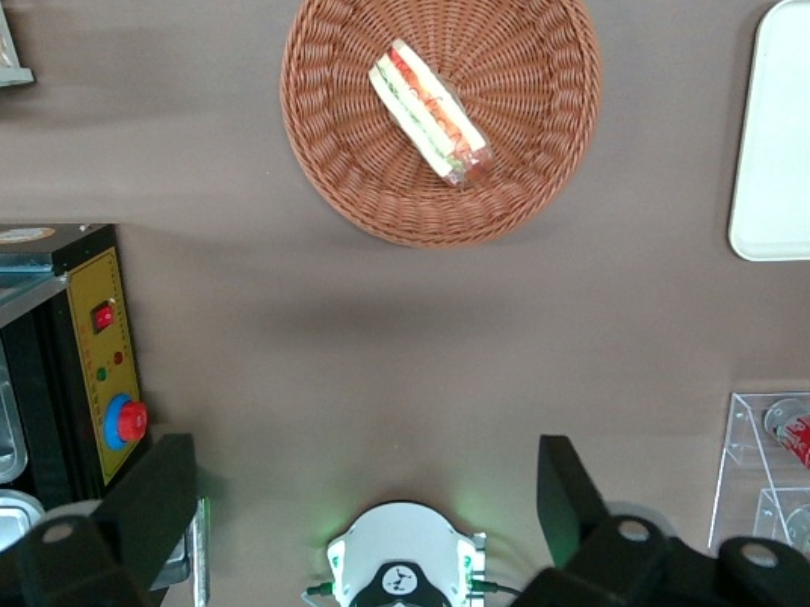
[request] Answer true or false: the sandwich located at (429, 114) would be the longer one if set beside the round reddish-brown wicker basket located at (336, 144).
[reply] false
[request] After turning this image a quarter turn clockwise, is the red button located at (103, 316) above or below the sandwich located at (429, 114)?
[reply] above
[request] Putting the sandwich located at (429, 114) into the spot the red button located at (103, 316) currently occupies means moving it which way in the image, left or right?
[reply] left
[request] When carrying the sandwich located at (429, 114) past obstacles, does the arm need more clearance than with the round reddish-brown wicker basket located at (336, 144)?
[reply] no
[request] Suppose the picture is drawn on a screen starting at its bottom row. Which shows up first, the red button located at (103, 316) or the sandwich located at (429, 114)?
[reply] the red button
